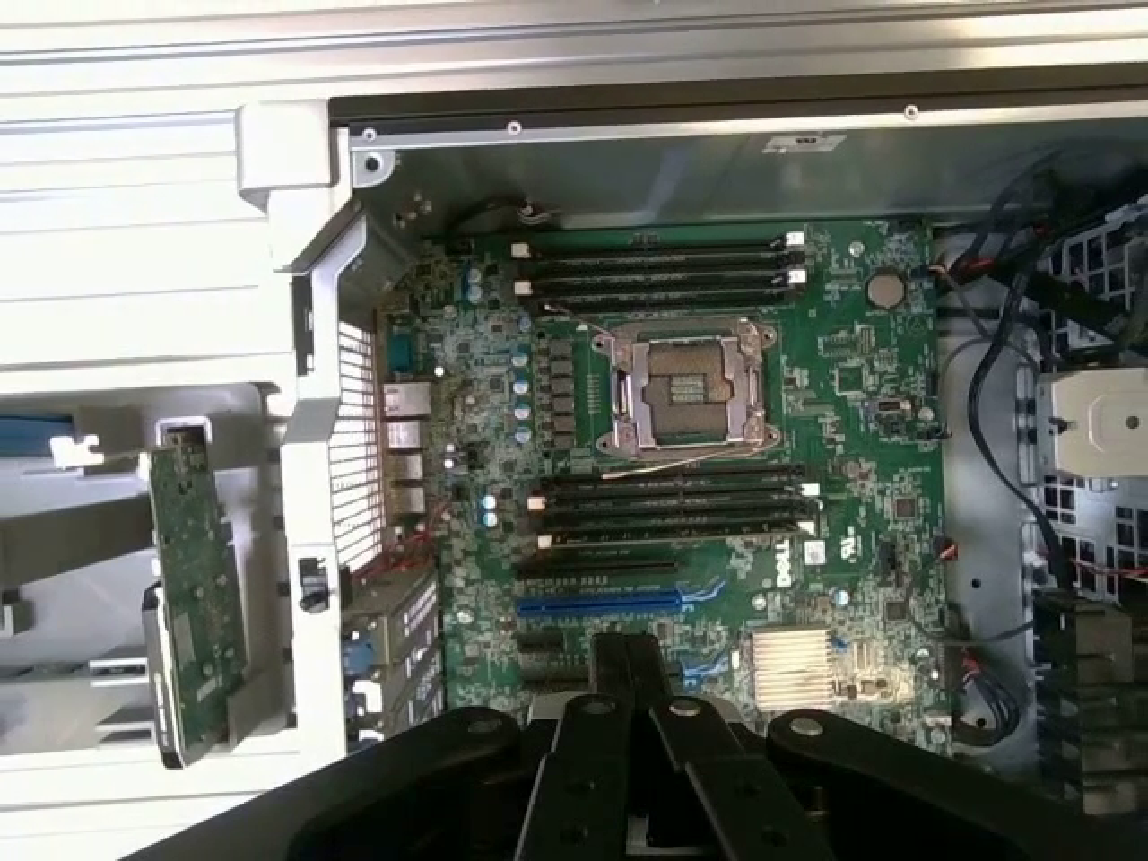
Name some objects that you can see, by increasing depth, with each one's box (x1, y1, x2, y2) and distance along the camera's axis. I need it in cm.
black cable: [443, 196, 552, 237]; 36.2 cm
black cable: [967, 253, 1073, 588]; 38.0 cm
black cable: [938, 307, 1065, 373]; 38.9 cm
green circuit board: [380, 221, 951, 752]; 38.9 cm
silver CPU socket: [592, 317, 780, 459]; 39.0 cm
silver heatsink: [752, 626, 832, 712]; 39.1 cm

